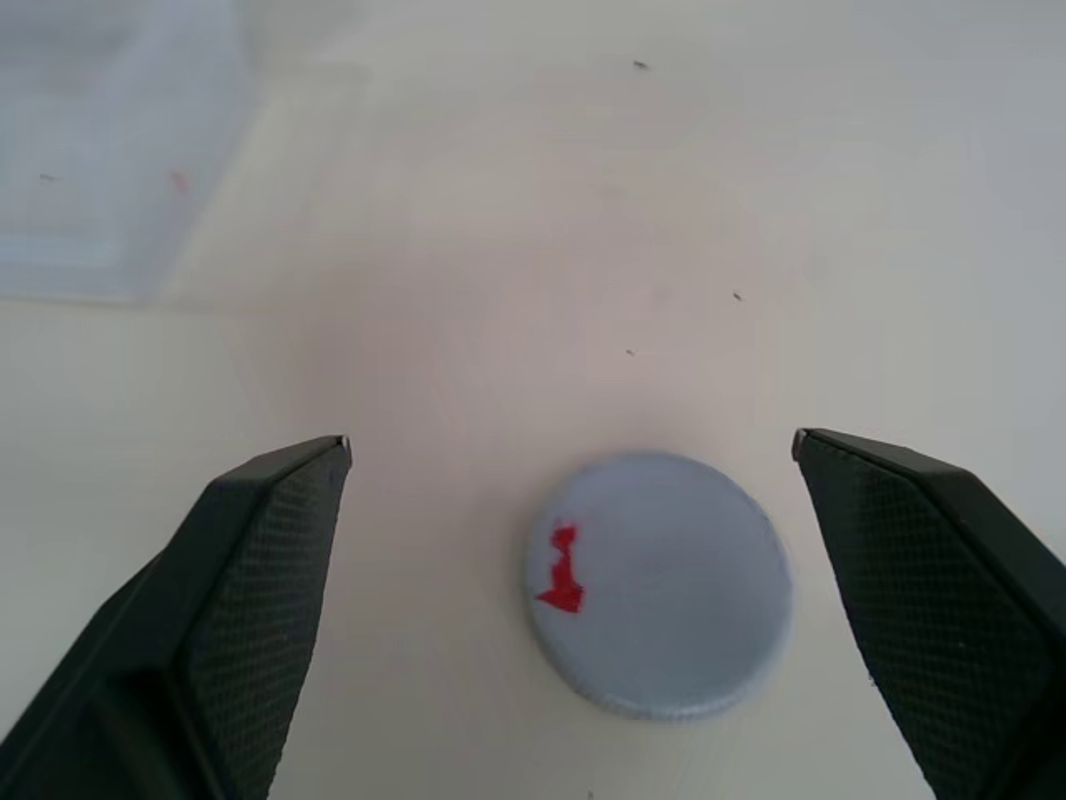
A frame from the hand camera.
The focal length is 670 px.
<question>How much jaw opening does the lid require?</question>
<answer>0.050m.</answer>
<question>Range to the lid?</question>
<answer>0.123m.</answer>
